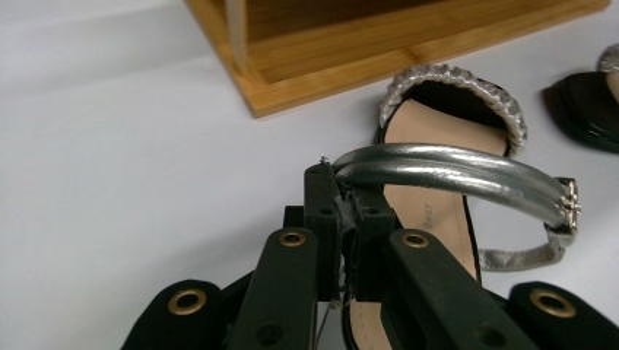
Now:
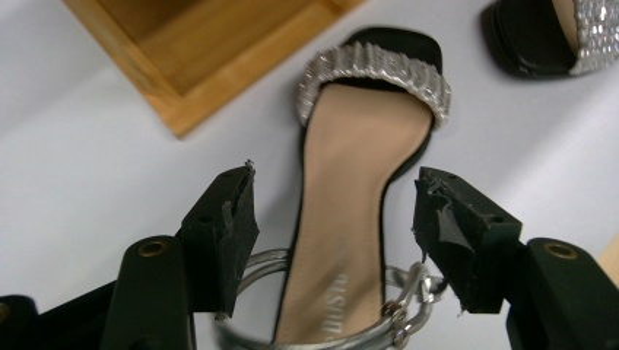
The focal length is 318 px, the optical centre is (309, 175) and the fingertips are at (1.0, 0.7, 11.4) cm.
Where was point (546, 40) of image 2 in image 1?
[613, 114]
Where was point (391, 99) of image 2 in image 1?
[467, 125]
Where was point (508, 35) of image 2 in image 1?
[575, 103]
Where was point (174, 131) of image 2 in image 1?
[253, 109]
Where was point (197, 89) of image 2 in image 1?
[284, 82]
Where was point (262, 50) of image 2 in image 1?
[347, 69]
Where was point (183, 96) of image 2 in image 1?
[269, 84]
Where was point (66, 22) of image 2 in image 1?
[185, 21]
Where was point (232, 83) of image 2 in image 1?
[316, 85]
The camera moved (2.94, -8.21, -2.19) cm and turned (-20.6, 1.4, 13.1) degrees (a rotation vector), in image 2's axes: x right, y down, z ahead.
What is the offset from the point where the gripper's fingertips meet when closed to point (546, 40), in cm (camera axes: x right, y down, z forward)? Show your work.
In image 1: (613, 114)
Lens distortion: small
Corrected for the turn = (613, 114) rotated by (20.6, -1.4, -13.1) degrees = (617, -100)
Parallax in y = -100 − 40 = -140 px
Pixels from centre = -100 − 175 = -275 px
Depth = (focal length × move down − pixels from centre × move ahead) / parallax = (318 × (-8.21) − (-275) × (-2.19)) / (-140) = (-2610.78 − 602.25) / (-140) = -3213.03 / (-140) = 23.0 cm
Right of the camera ≈ 17.4 cm
Down from the camera ≈ -9.9 cm
From the fingertips = (right, down, depth) − fingertips = (17.4, -9.9, 23.0) − (1.0, 0.7, 11.4) = (16.4, -10.6, 11.6) cm
Between the fingers? no
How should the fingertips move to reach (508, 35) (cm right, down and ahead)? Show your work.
In image 1: (575, 103)
Lens distortion: small
Corrected for the turn = (575, 103) rotated by (20.6, -1.4, -13.1) degrees = (574, -105)
Parallax in y = -105 − 35 = -140 px
Pixels from centre = -105 − 175 = -280 px
Depth = (focal length × move down − pixels from centre × move ahead) / parallax = (318 × (-8.21) − (-280) × (-2.19)) / (-140) = (-2610.78 − 613.2) / (-140) = -3223.98 / (-140) = 23.0 cm
Right of the camera ≈ 14.6 cm
Down from the camera ≈ -10.2 cm
From the fingertips = (right, down, depth) − fingertips = (14.6, -10.2, 23.0) − (1.0, 0.7, 11.4) = (13.6, -10.9, 11.6) cm
Between the fingers? no
